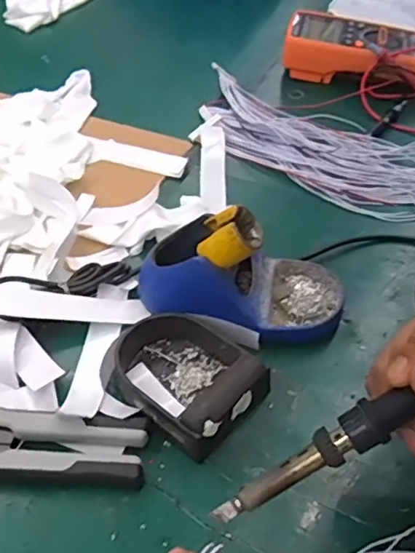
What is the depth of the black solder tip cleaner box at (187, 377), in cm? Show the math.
Endpoints: (125, 329), (241, 420)
Physical size ≈ 10.5 cm
Size in the image = sqrt((241 - 125)^2 + (420 - 329)^2) = 147 px
Focal length ≈ 580 px
Distance = focal length * physical size / size in the image = 580 * 10.5 / 147 = 41.4 cm
